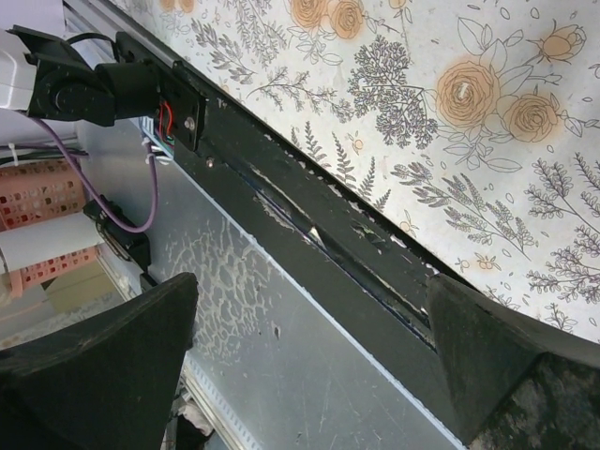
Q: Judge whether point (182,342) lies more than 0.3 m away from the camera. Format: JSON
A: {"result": false}
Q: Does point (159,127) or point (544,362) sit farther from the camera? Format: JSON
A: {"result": "point (159,127)"}
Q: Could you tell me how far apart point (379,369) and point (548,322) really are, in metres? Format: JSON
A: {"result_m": 0.167}
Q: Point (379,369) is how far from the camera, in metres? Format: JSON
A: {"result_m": 0.373}
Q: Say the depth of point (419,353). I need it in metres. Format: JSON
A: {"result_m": 0.331}
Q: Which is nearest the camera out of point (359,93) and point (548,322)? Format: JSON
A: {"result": "point (548,322)"}
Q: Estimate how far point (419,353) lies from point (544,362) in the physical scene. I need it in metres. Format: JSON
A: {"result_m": 0.277}
